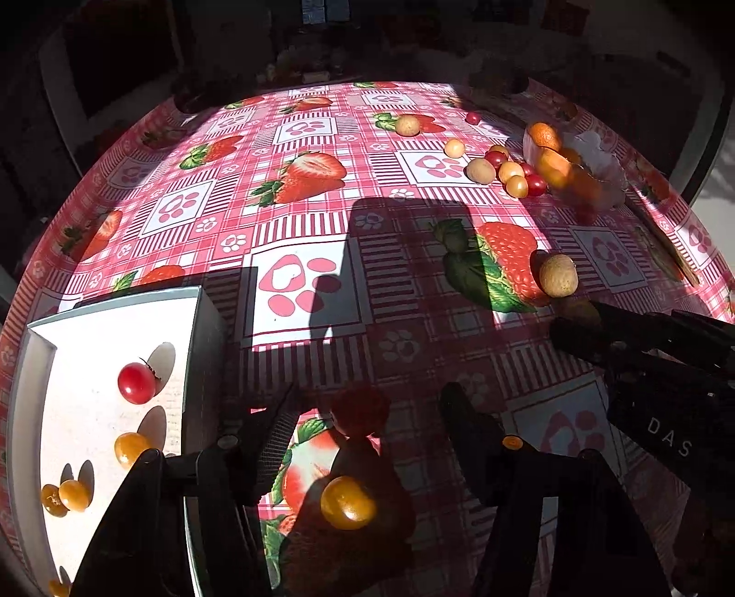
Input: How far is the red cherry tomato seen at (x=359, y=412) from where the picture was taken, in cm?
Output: 10.6
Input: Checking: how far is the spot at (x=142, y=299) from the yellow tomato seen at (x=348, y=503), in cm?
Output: 13.6
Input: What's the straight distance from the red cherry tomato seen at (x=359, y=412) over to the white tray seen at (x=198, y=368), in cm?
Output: 6.9
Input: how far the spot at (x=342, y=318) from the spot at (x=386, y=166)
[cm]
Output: 15.6
